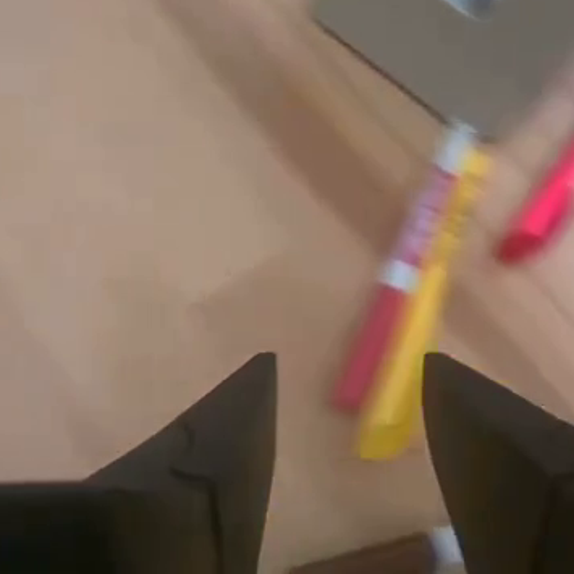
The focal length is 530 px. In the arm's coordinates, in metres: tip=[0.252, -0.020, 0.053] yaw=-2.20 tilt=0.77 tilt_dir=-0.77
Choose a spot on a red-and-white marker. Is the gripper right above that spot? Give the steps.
Red-and-white marker: pixel (398, 283)
Going straight down, the gripper lands at: (307, 425)
Error right in the picture ≈ 0.031 m
Error up in the picture ≈ 0.049 m
Picture right, in the arm's axes = (cos(yaw), sin(yaw)) = (cos(-2.20), sin(-2.20)) = (-0.589, -0.808)
Picture up, in the arm's axes = (-sin(yaw), cos(yaw)) = (0.808, -0.589)
Move = error right × picture right + error up × picture up = 0.031 × (-0.589, -0.808) + 0.049 × (0.808, -0.589) = (0.021, -0.054) m
Target = tip + move = (0.252, -0.020) + (0.021, -0.054) = (0.273, -0.074) m
Length of the move = √(0.021² + (-0.054)²) = 0.058 m
Lined up (within 0.02 m)? 0.058 ≥ 0.02, so no
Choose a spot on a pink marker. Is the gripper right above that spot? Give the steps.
Pink marker: pixel (565, 170)
Going straight down, the gripper lands at: (307, 425)
Error right in the picture ≈ 0.111 m
Error up in the picture ≈ 0.108 m
Picture right, in the arm's axes = (cos(yaw), sin(yaw)) = (cos(-2.20), sin(-2.20)) = (-0.589, -0.808)
Picture up, in the arm's axes = (-sin(yaw), cos(yaw)) = (0.808, -0.589)
Move = error right × picture right + error up × picture up = 0.111 × (-0.589, -0.808) + 0.108 × (0.808, -0.589) = (0.022, -0.153) m
Target = tip + move = (0.252, -0.020) + (0.022, -0.153) = (0.274, -0.173) m
Length of the move = √(0.022² + (-0.153)²) = 0.155 m
Lined up (within 0.02 m)? 0.155 ≥ 0.02, so no
